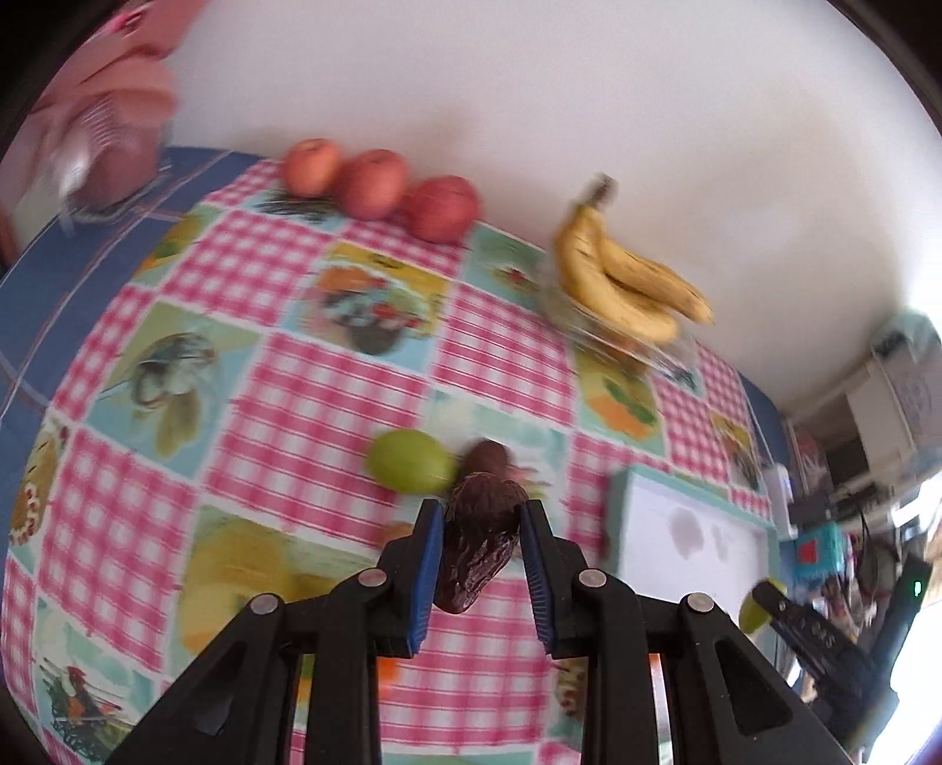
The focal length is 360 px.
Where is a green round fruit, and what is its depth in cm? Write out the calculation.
Position in the image: (411, 469)
Edge pixels: (398, 494), (425, 433)
Size in the image = √((425 - 398)² + (494 - 433)²) = 67 px
Actual size ≈ 3.8 cm
Depth = focal length · actual size / size in the image = 360 · 3.8 / 67 = 20.4 cm
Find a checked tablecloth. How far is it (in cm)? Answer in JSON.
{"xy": [330, 401], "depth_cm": 22.6}
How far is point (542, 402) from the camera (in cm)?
29.0
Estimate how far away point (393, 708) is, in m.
0.15
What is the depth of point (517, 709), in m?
0.18
